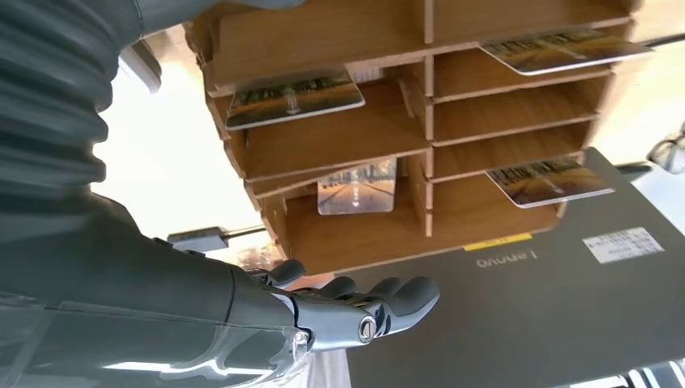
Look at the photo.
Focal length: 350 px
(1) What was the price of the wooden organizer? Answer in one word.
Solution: Unknown
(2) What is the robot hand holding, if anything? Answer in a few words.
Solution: Nothing that can be seen
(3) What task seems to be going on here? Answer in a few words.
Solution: Sorting cards in a wooden organizer
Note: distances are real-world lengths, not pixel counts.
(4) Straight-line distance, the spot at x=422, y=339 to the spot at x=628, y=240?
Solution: 246 mm
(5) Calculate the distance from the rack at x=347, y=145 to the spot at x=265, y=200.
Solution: 65 mm
